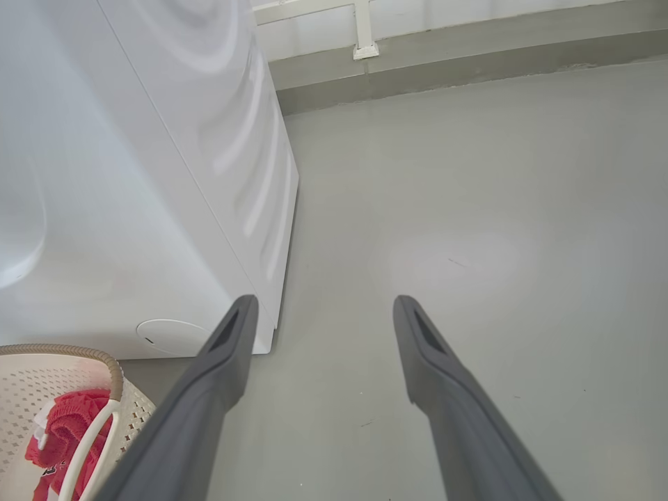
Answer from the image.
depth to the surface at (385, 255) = 61.0 cm
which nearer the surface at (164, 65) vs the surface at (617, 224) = the surface at (164, 65)
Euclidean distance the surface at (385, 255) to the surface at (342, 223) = 12.0 cm
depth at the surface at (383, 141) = 86.6 cm
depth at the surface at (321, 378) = 46.5 cm
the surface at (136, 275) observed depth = 34.1 cm
